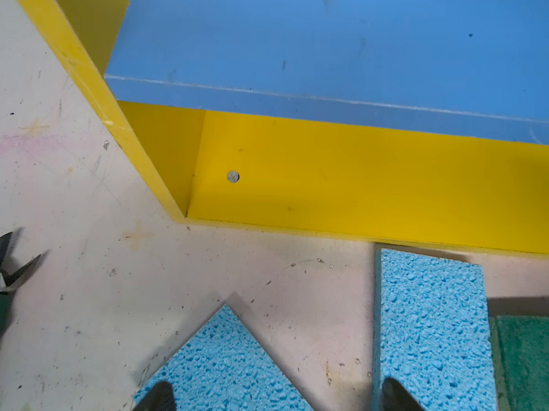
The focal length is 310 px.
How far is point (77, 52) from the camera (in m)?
0.10
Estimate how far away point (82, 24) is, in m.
0.10
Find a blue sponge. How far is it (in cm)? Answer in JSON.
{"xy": [433, 328], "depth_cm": 21.3}
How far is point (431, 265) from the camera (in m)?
0.23
